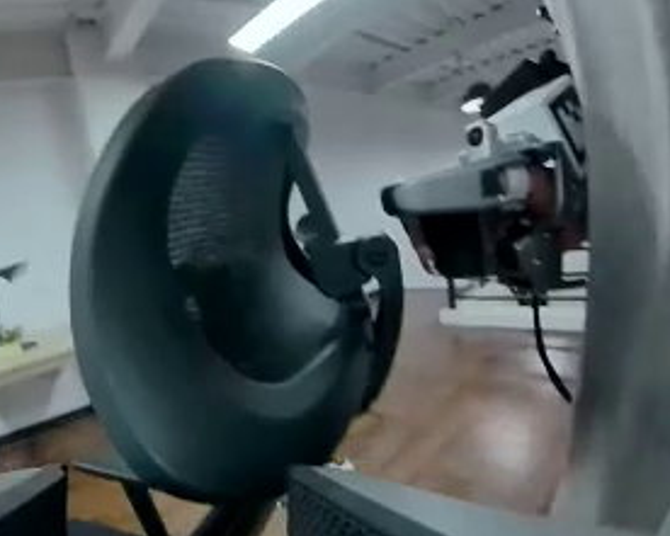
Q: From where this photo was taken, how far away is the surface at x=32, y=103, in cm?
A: 189.1 centimeters
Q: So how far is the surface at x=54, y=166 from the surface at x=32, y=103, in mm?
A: 517 millimeters
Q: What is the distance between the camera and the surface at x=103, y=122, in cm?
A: 213.6 centimeters
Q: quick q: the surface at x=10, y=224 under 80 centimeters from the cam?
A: no
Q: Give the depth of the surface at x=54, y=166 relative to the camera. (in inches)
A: 79.7 inches
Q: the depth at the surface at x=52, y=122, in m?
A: 2.010 meters
